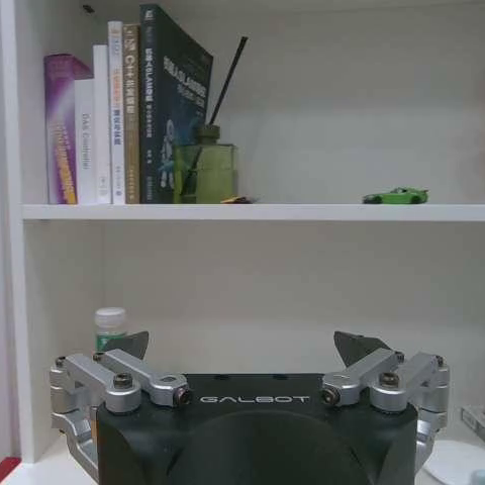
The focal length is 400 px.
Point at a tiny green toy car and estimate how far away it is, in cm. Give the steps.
Position in the image: (403, 194)
Opposite edges: (367, 195), (427, 195)
Span in the image = 427 - 367 = 60 px
Actual span: about 7.7 cm
Distance from the camera = focal length * actual span / span in the image = 400 * 7.7 / 60 = 51.3 cm
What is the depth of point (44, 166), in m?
0.547
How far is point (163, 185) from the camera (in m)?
0.548
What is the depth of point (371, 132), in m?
0.663
